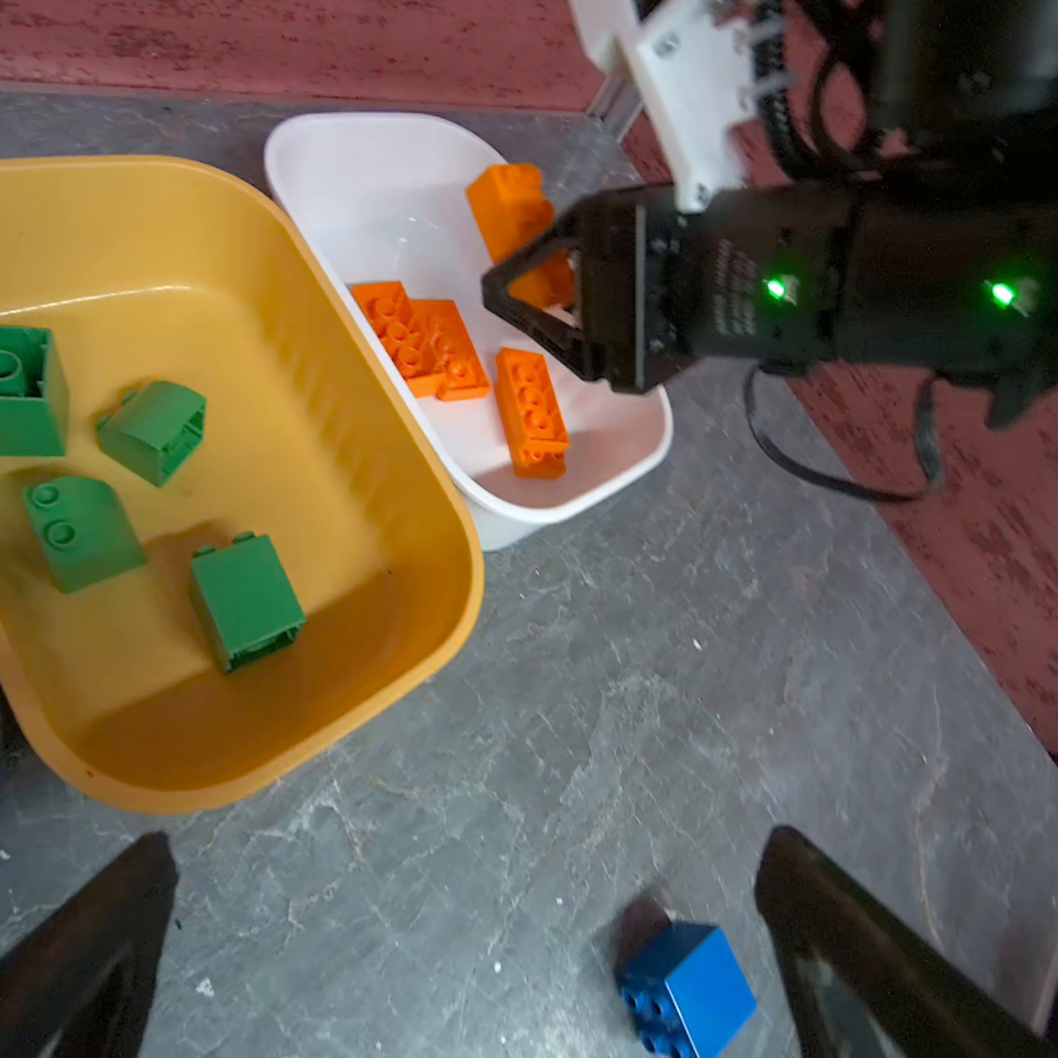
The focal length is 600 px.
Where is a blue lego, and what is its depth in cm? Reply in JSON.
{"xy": [687, 994], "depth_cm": 24.2}
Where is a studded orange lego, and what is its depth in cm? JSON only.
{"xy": [504, 196], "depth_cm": 26.6}
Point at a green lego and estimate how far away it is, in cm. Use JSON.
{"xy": [252, 614], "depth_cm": 23.0}
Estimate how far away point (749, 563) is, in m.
0.418
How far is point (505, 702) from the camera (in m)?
0.298
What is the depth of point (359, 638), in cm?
27.6
